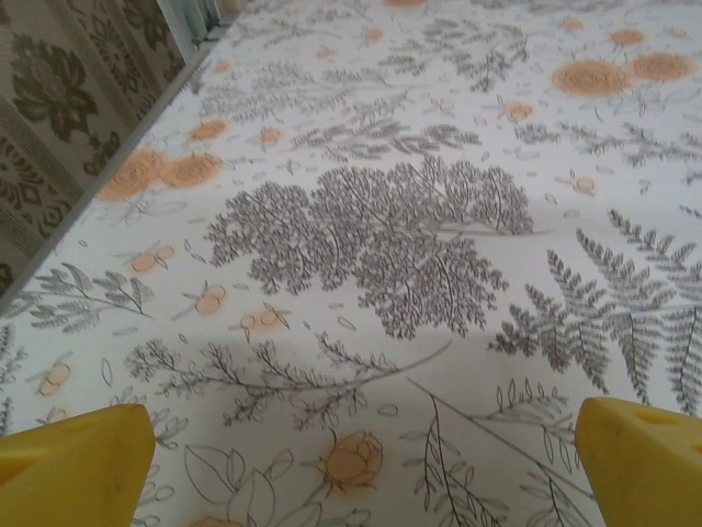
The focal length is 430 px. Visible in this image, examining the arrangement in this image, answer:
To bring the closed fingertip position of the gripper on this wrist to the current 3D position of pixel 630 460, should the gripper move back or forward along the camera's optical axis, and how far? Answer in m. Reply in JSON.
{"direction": "back", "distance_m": 0.017}

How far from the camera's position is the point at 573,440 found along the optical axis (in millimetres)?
136

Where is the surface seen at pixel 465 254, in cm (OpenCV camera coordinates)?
(4.8, -0.4, 18.7)

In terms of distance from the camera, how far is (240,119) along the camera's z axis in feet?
0.910

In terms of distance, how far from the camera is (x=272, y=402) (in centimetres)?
15.8

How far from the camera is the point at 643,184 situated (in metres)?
0.197

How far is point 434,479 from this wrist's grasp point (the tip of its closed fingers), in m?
0.058

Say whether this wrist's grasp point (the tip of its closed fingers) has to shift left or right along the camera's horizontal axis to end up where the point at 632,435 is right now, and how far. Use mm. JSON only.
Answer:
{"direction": "right", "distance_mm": 48}

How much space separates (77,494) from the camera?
0.071 meters

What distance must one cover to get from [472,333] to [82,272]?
0.189 meters

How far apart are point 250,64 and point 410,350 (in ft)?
0.868

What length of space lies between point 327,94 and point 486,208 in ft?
0.464

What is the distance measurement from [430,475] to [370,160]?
0.521 feet

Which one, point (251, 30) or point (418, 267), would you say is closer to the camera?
point (418, 267)

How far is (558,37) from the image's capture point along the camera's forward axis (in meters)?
0.285

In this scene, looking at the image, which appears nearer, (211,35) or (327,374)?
(327,374)

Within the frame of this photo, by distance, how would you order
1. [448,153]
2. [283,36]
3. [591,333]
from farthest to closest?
[283,36], [448,153], [591,333]

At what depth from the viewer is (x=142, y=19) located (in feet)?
1.252

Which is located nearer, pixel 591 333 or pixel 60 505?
pixel 60 505

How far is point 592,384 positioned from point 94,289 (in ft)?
0.713

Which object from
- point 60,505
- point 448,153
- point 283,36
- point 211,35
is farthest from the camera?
point 211,35

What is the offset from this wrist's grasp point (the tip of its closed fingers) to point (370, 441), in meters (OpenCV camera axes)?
(0.003, 0.026, 0.051)

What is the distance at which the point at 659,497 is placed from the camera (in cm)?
7.0

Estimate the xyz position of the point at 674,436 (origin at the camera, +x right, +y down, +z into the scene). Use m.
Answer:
(0.054, 0.029, 0.072)

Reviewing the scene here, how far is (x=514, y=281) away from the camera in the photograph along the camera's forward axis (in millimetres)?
175

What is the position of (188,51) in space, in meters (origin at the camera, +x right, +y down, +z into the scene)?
(-0.172, -0.219, 0.436)

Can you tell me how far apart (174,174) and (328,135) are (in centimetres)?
9.4
